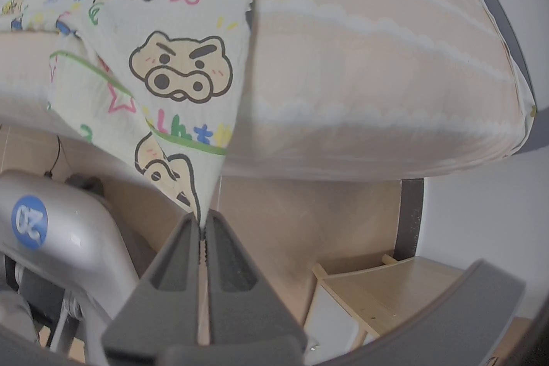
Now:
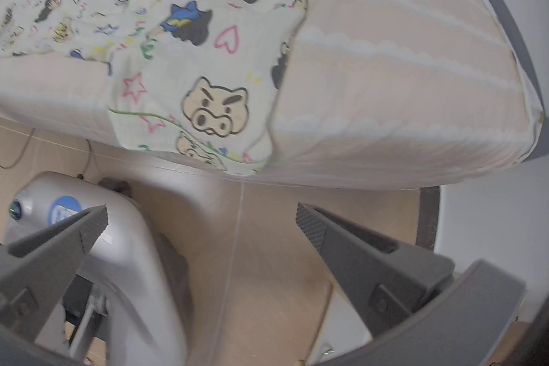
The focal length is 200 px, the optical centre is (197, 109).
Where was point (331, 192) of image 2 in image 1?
[312, 184]
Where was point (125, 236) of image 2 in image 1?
[93, 237]
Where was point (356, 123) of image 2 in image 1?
[353, 107]
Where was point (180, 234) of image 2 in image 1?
[156, 231]
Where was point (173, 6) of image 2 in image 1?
out of view
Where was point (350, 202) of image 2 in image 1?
[332, 194]
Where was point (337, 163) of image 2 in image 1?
[326, 155]
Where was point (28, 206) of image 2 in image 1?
out of view
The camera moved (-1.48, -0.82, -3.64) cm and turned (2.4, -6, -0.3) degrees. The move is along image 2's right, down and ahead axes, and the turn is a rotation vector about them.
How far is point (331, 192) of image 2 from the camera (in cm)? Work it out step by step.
Same point in image 1: (312, 184)
Lens distortion: too large to triangulate
Depth: about 46.9 cm
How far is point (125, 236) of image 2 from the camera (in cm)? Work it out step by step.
Same point in image 1: (93, 237)
Lens distortion: too large to triangulate
Depth: about 30.9 cm
